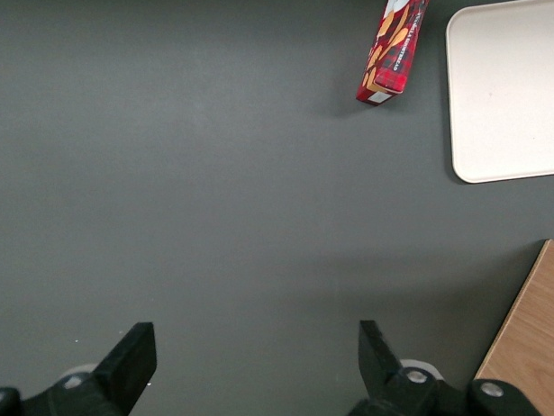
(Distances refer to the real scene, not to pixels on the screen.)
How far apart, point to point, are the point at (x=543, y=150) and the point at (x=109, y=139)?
699 millimetres
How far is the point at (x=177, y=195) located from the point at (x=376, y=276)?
357 millimetres
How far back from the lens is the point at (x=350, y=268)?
582 millimetres
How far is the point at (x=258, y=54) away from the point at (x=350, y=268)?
376 millimetres
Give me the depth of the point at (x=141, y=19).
549 millimetres
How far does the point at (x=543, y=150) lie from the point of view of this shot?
551 millimetres
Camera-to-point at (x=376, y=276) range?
582 millimetres
